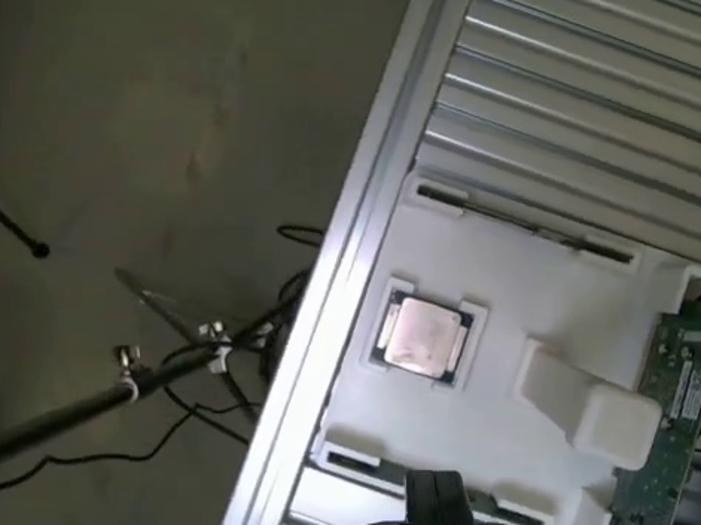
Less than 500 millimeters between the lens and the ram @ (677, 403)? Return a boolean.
True

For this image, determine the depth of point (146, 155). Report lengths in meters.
About 1.280 meters.

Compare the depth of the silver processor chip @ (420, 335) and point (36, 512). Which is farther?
It would be point (36, 512).

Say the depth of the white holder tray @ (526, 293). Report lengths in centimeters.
Maybe 36.0 centimeters.

